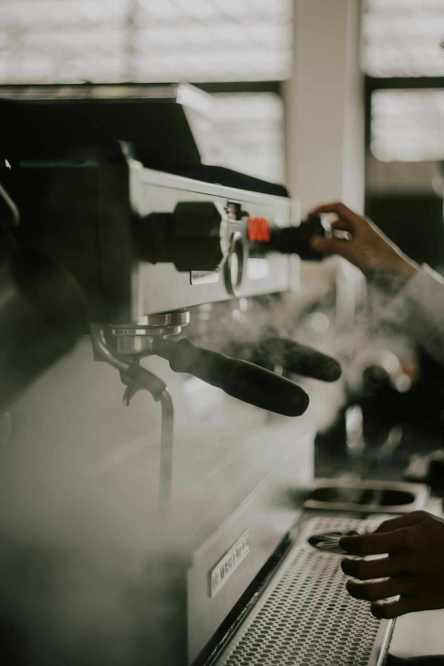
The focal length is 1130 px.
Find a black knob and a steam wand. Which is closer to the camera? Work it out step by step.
Black knob: at (184, 236), depth ≈ 89.5 cm
Steam wand: at (158, 394), depth ≈ 101.3 cm
Compare the depths: 89.5 < 101.3
Closer to the camera: black knob
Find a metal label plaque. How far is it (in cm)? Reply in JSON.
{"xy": [228, 563], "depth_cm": 108.2}
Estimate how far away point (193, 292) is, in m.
0.986
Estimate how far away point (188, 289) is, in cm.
97.4
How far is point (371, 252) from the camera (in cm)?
159.9
